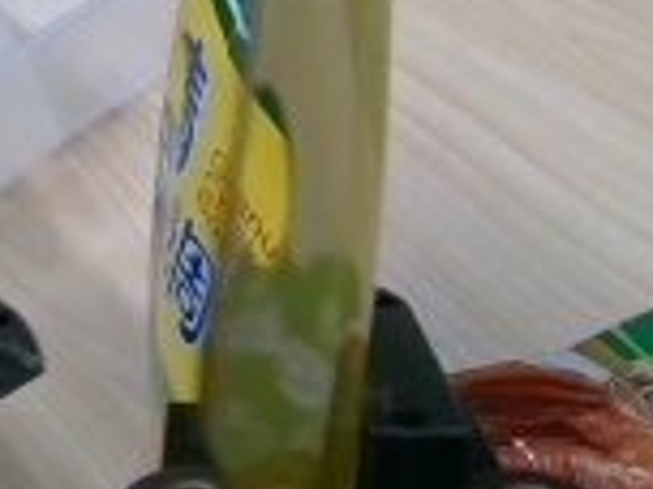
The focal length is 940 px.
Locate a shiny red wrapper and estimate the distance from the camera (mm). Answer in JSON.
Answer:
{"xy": [637, 473], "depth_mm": 217}

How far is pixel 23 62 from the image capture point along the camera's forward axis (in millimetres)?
263

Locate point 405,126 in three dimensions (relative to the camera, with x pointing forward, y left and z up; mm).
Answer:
(305, -24, 37)

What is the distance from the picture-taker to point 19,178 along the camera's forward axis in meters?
0.30

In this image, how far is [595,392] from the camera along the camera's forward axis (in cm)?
23.4

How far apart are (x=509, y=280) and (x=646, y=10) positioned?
0.411 ft

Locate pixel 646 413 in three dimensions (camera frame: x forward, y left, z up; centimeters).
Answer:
(22.7, -7.4, -4.0)

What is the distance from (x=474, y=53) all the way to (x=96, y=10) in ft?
0.42

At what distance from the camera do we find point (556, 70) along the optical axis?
317mm

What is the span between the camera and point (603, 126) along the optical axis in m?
0.30

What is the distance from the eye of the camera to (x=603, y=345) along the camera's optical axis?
0.25m

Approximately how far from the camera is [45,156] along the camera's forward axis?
1.002ft

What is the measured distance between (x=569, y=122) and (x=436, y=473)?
0.796 ft

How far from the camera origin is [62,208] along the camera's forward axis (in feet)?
0.96
